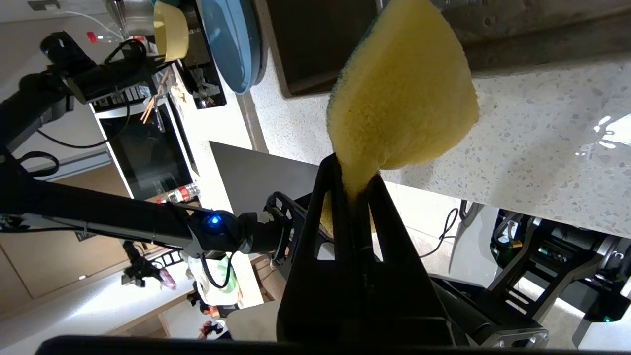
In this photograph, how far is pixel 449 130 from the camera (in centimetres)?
11.7

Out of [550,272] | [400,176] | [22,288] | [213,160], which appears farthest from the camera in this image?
[22,288]

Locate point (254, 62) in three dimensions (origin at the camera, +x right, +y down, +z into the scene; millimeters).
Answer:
(-96, -175, 477)

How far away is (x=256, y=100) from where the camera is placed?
568mm

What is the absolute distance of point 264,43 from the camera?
0.470 metres

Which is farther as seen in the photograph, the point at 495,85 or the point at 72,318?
the point at 72,318

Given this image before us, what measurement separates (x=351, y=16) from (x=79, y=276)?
3257 millimetres

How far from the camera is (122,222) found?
0.492 metres

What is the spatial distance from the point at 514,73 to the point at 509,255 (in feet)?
2.955

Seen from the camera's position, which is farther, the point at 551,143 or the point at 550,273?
the point at 550,273

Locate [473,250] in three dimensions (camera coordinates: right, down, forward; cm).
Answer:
(50.2, 23.2, 101.6)

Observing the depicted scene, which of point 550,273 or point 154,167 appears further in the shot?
point 154,167

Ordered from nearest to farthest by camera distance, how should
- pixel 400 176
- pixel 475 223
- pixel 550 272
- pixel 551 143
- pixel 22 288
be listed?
pixel 551 143 < pixel 400 176 < pixel 550 272 < pixel 475 223 < pixel 22 288

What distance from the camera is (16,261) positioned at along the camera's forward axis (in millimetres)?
2456

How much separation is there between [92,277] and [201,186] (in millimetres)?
2170

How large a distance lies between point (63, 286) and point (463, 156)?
11.305 feet

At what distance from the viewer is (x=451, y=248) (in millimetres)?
1205

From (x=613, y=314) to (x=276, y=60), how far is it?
101.4 cm

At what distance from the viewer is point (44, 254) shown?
8.369ft

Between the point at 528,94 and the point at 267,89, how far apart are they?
0.393 metres

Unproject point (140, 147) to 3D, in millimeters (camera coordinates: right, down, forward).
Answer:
(-697, -122, 1239)

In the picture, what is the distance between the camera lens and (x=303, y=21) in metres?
0.475

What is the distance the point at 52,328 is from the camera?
245.7 cm
